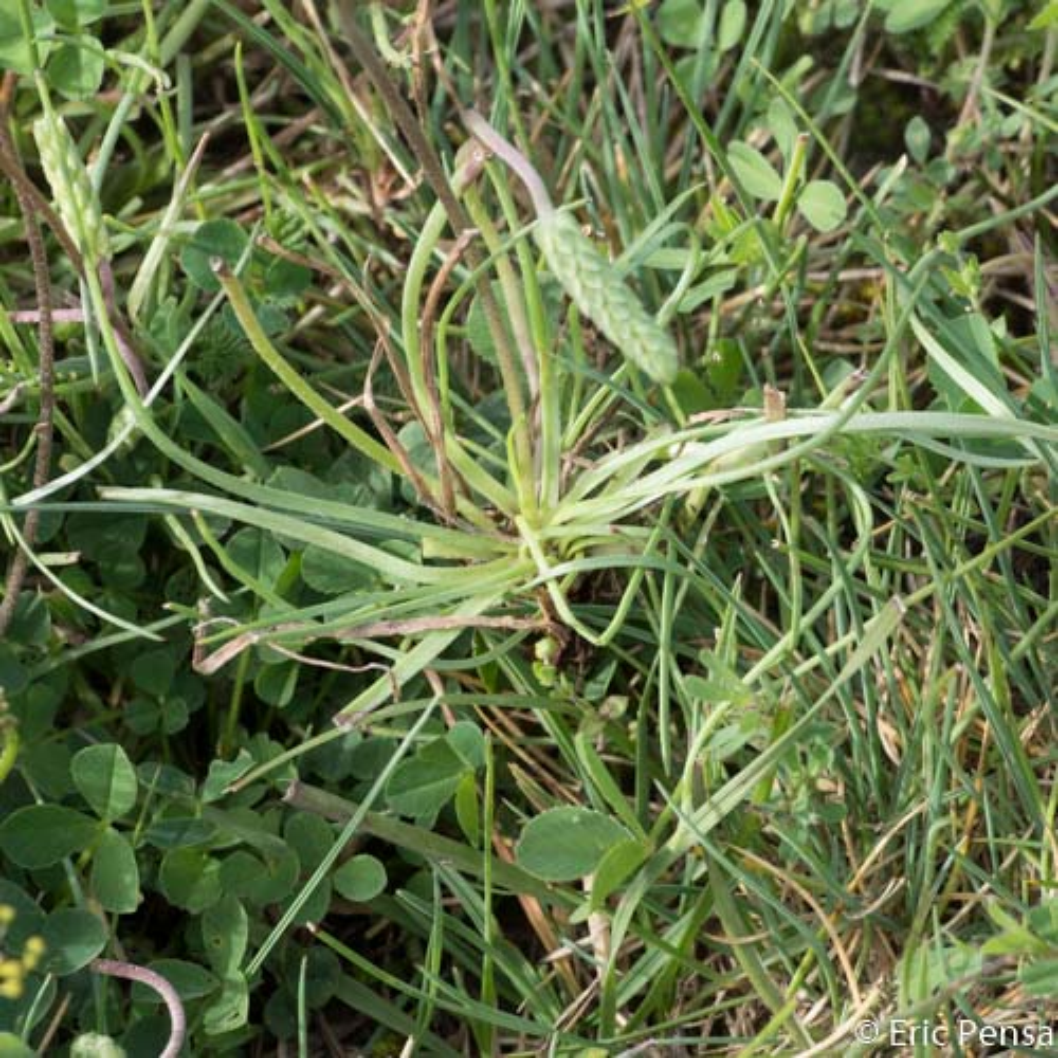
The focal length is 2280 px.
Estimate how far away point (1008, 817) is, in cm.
37.0
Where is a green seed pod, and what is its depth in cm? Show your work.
Location: (606, 297)
Edges: (540, 219), (673, 377)
Size in pixels = √((673 − 540)² + (377 − 219)²) = 207 px
Physical size ≈ 2.6 cm
Distance from the camera = focal length × physical size / size in pixels = 2280 × 2.6 / 207 = 28.6 cm
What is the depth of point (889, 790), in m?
0.37
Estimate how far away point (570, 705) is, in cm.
37.7
